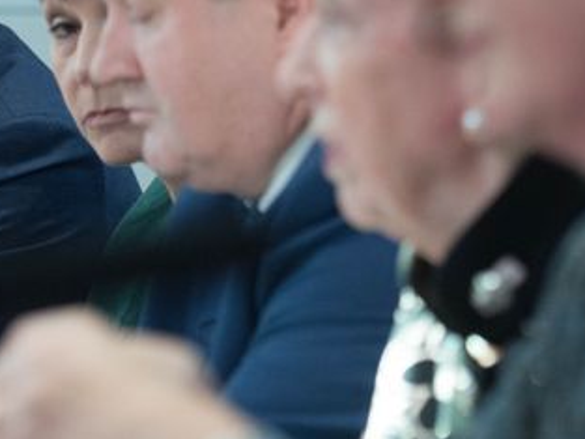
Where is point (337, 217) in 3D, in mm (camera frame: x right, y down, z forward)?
(39, -2, 3880)

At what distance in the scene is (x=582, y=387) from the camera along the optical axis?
2160 millimetres

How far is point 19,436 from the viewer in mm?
1990

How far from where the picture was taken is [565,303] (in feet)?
7.51

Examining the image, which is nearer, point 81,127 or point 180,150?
point 180,150

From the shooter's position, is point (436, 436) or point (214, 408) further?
point (436, 436)

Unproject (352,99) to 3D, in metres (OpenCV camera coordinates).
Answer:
(0.04, -0.08, 3.02)

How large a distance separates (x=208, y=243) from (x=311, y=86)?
204cm

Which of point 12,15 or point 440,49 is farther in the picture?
point 12,15

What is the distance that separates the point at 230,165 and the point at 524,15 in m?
2.05

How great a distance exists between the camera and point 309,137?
13.2ft

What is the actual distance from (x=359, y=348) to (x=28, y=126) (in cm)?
225

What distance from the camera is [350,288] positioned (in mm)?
3827

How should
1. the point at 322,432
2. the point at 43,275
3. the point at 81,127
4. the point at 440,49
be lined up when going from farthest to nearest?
the point at 81,127
the point at 322,432
the point at 440,49
the point at 43,275

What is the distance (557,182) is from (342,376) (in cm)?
80

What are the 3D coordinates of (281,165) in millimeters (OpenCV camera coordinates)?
(-10, -49, 4050)

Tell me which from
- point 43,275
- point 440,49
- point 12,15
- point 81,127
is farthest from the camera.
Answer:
point 12,15

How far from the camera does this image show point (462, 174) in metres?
3.08

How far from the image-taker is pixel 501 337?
302 cm

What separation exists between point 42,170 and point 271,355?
7.41 feet

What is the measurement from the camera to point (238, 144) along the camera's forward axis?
403cm

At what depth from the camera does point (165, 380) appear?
6.45 feet

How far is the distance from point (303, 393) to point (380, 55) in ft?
2.67
